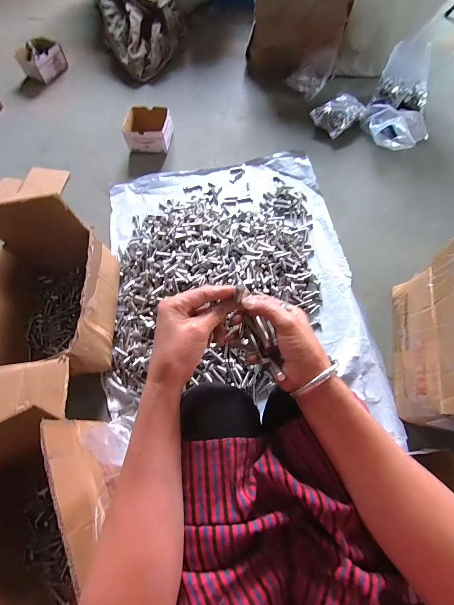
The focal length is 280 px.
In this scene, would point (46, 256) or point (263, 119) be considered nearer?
point (46, 256)

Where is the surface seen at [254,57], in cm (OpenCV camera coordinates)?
(11.6, -103.9, 118.3)

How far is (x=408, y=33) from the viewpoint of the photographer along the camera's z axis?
3.299 feet

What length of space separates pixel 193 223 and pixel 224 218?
0.127 metres

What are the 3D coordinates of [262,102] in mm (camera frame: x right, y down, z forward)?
(145, -823, 1148)

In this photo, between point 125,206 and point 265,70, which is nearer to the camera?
point 125,206

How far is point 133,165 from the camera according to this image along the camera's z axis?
3.479 ft

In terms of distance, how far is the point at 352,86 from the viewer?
1243mm

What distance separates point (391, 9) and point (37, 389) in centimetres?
159.6

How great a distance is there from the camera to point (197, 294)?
29.4 cm

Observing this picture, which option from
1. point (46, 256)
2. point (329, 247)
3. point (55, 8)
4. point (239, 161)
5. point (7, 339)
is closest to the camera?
point (7, 339)

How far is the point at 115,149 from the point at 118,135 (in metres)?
0.072

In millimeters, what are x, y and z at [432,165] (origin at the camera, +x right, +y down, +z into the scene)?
(690, -459, 936)

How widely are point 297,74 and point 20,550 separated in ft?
5.692

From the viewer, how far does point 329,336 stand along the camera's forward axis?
29.57 inches

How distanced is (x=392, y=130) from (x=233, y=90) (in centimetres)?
66.3

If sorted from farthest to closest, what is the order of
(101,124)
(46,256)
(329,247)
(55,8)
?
(55,8)
(101,124)
(329,247)
(46,256)

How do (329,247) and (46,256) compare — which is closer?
(46,256)

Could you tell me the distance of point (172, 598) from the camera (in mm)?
244

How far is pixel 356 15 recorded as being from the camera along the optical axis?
43.05 inches

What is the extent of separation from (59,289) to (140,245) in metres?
0.258

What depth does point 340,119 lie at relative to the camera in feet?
3.340

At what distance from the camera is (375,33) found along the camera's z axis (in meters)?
1.069
